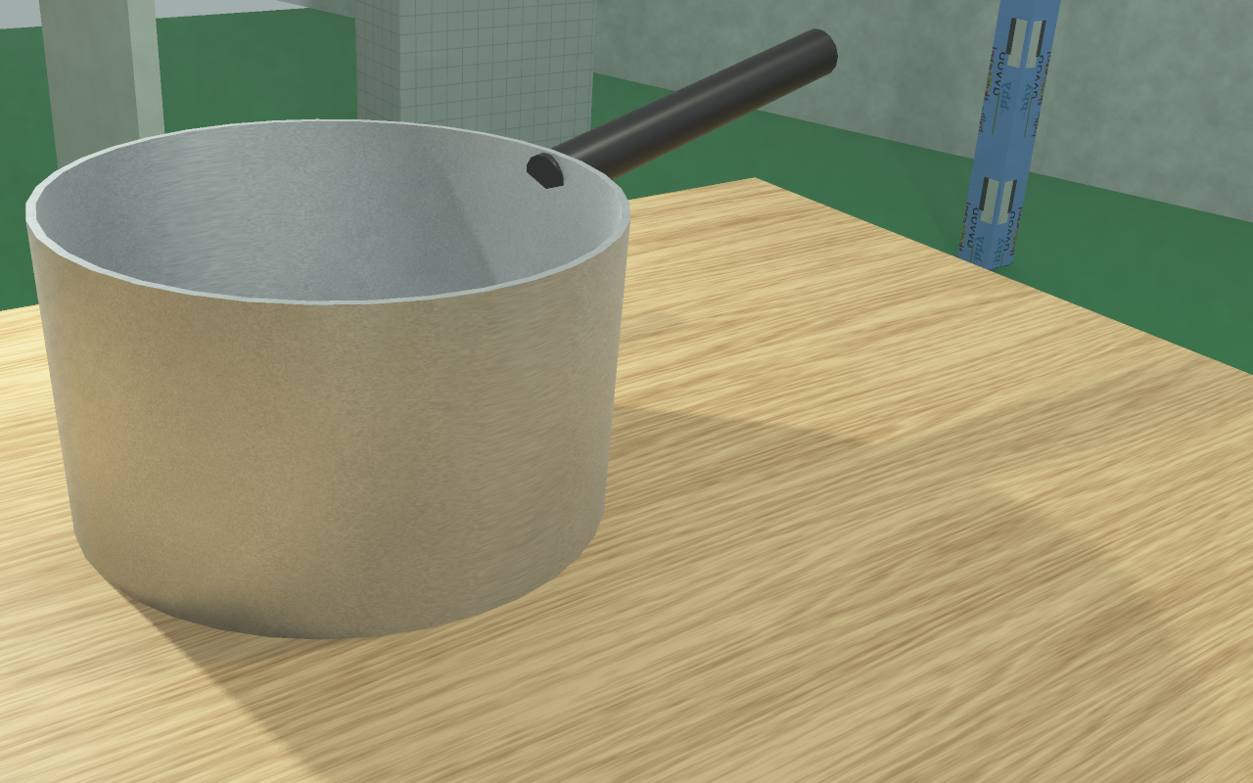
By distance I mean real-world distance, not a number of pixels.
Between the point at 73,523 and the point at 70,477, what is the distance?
25 millimetres

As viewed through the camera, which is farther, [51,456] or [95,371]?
[51,456]

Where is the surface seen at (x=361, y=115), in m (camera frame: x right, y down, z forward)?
(-0.584, -0.610, 3.150)

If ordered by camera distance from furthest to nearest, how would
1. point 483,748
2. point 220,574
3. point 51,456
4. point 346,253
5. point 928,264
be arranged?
point 928,264 > point 346,253 > point 51,456 > point 220,574 > point 483,748

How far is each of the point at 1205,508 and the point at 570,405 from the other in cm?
27.0

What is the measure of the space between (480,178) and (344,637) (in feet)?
0.684

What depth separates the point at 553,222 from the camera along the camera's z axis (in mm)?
560

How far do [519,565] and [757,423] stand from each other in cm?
17.1

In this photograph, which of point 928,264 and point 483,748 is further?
point 928,264

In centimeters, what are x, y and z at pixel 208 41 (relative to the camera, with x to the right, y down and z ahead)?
(-130.3, -109.3, 445.5)

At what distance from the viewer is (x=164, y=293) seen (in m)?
0.403

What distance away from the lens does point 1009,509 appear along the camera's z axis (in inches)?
21.80

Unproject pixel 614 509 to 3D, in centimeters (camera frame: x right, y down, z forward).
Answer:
(-0.5, 4.4, 53.5)

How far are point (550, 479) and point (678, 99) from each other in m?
0.200

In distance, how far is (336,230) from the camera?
0.592 meters

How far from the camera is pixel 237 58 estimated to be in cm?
427.5

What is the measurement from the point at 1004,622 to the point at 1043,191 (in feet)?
10.523

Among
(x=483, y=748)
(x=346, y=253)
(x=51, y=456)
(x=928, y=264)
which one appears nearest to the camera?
(x=483, y=748)

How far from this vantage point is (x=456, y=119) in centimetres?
310.3

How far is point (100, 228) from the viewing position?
0.521m

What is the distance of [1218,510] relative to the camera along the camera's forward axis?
56.3 centimetres

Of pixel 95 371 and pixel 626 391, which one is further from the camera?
pixel 626 391

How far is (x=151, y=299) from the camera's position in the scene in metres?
0.405
